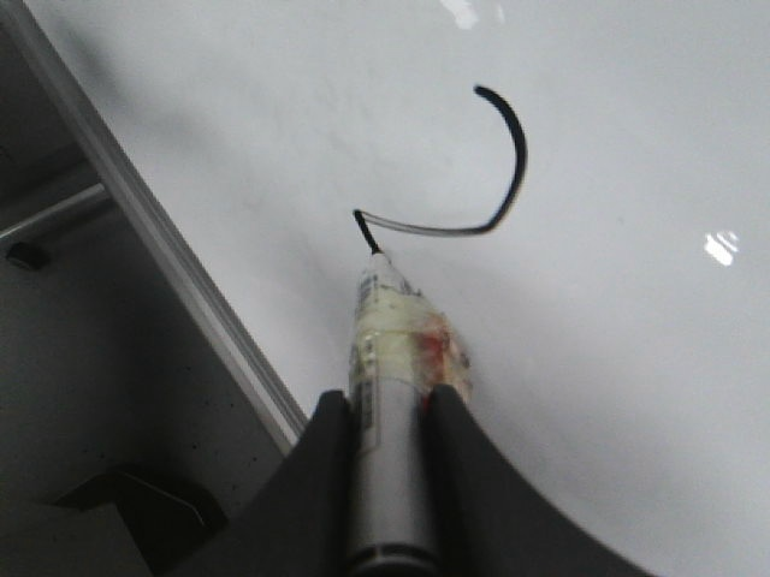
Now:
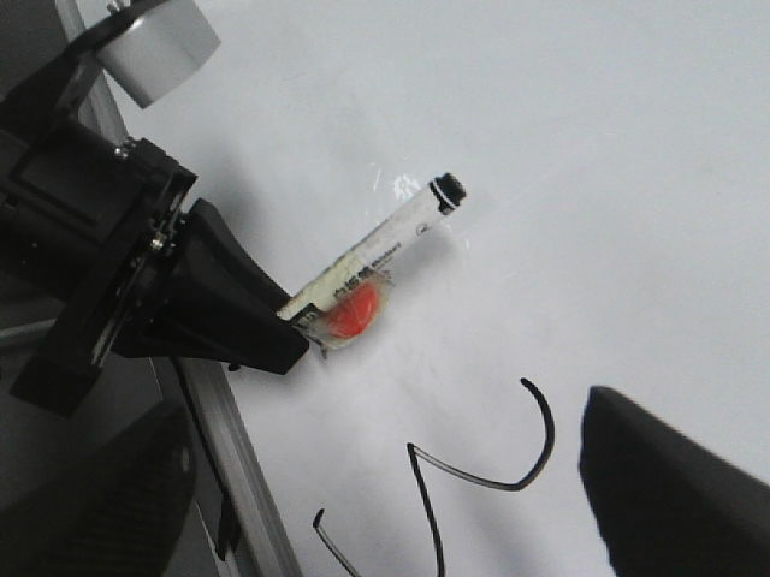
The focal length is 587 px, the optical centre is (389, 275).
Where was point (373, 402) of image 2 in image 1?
[306, 172]
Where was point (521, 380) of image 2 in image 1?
[475, 89]
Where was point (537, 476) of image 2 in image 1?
[510, 210]
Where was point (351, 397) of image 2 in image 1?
[282, 173]
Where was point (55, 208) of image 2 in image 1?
moved
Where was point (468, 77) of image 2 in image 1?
out of view
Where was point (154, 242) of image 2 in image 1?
moved
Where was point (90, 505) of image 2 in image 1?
on the gripper
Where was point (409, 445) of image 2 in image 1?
[356, 212]
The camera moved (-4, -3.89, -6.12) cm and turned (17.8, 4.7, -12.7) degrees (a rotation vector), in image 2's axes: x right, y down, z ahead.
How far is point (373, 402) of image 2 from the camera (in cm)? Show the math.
Match in image 1: (306, 172)
Lens distortion: small
Corrected for the turn = (306, 172) rotated by (-17.8, -4.7, 12.7) degrees = (262, 333)
Disparity in x = 262 − 373 = -111 px
Pixels from centre = 262 − 389 = -127 px
Depth = (focal length × move right − pixels from centre × move ahead) ÷ disparity = (587 × (-4) − (-127) × (-6.12)) ÷ (-111) = (-2348 − 777.24) ÷ (-111) = -3125.24 ÷ (-111) = 28.2 cm
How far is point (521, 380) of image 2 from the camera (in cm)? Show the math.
Match in image 1: (475, 89)
Lens distortion: small
Corrected for the turn = (475, 89) rotated by (-17.8, -4.7, 12.7) degrees = (441, 294)
Disparity in y = 294 − 380 = -86 px
Pixels from centre = 294 − 275 = 19 px
Depth = (focal length × move down − pixels from centre × move ahead) ÷ disparity = (587 × (-3.89) − 19 × (-6.12)) ÷ (-86) = (-2283.43 − (-116.28)) ÷ (-86) = -2167.15 ÷ (-86) = 25.2 cm
